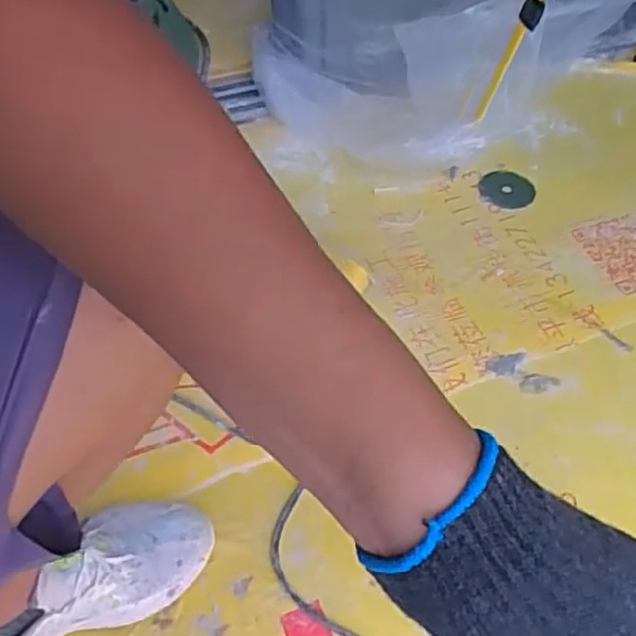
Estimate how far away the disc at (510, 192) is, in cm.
117.2
